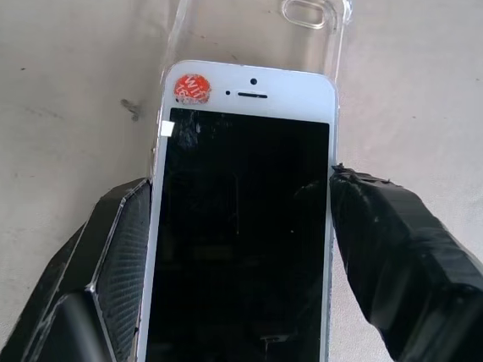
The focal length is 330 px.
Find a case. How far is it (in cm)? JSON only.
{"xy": [244, 13], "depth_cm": 11.4}
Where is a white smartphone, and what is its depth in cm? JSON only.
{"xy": [238, 271], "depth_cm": 9.6}
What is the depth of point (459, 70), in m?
0.124
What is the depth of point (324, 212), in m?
0.099
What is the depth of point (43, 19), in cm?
10.7
